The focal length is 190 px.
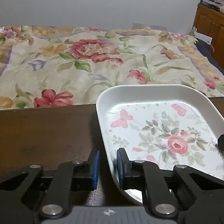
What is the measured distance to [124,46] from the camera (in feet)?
3.283

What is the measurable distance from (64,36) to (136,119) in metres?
0.945

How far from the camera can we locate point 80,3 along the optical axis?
156.7 centimetres

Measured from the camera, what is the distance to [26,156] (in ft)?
0.511

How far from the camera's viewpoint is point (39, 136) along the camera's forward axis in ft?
0.571

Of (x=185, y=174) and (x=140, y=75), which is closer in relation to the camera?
(x=185, y=174)

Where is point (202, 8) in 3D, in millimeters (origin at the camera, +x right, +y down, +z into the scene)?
(985, -1119, 1677)

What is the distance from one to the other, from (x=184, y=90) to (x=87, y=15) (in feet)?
5.639

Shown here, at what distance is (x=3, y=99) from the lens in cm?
55.2

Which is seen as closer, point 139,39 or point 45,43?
point 45,43

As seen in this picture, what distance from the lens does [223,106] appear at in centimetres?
24.4

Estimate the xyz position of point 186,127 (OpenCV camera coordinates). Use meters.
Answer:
(0.086, 0.018, 0.210)

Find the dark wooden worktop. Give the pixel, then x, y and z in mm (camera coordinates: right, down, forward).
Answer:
[26, 133], at (-84, 22, 174)

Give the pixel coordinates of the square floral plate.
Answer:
(167, 133)

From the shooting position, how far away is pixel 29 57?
78.5 cm

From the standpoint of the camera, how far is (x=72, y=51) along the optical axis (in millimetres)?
868

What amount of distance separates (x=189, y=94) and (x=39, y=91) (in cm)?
52.4

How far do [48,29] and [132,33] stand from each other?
52.4 cm

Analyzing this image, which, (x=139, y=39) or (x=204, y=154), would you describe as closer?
(x=204, y=154)

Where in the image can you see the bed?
(82,59)
